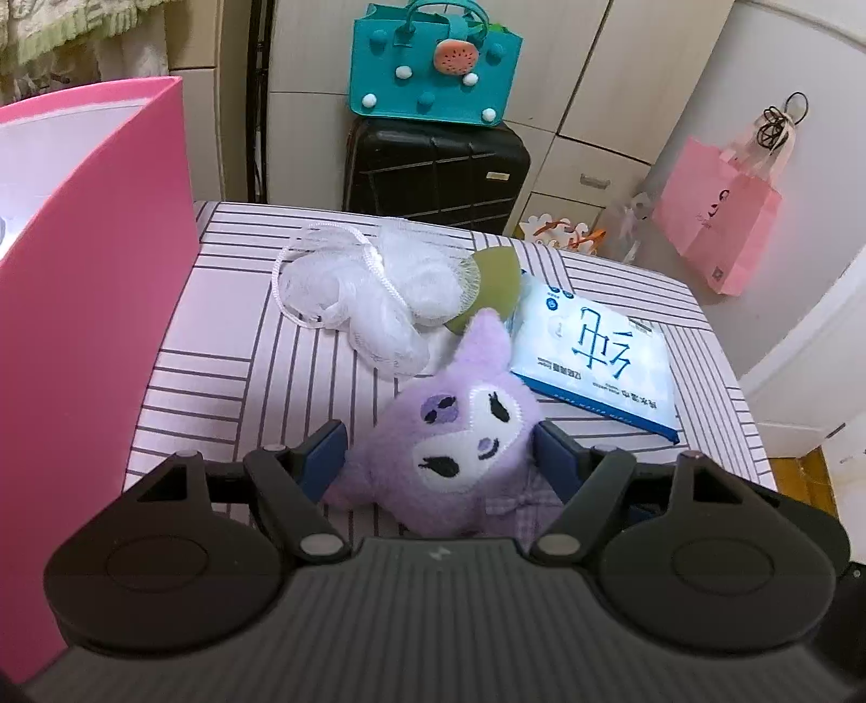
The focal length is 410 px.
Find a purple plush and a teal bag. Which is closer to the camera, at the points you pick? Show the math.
Purple plush: at (446, 450), depth ≈ 13.5 cm
Teal bag: at (416, 64), depth ≈ 59.2 cm
Comparison: 13.5 < 59.2
Closer to the camera: purple plush
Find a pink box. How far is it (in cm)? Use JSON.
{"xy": [100, 243], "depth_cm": 10.2}
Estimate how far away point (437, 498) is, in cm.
13.3
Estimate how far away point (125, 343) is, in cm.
13.2
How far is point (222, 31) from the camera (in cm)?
66.3
